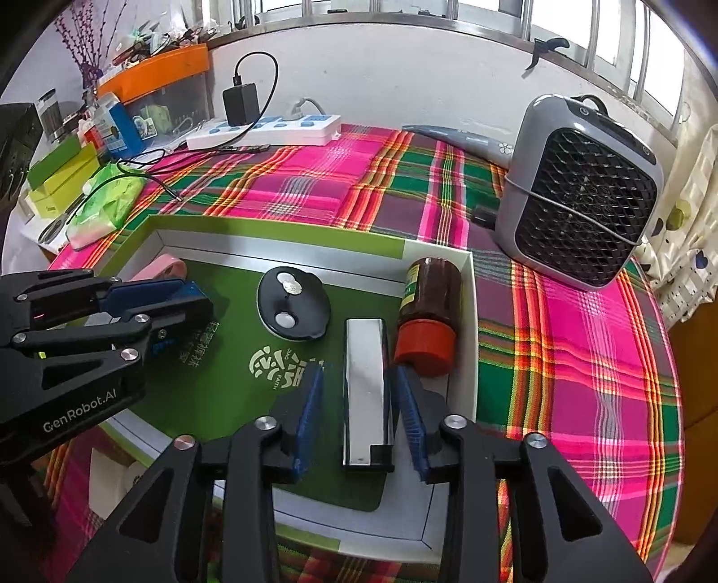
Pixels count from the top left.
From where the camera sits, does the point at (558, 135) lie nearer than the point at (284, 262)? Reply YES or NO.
YES
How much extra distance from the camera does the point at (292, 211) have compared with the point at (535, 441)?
15.6 cm
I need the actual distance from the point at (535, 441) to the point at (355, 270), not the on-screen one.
13.4 cm
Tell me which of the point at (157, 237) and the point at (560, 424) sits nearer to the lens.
the point at (560, 424)
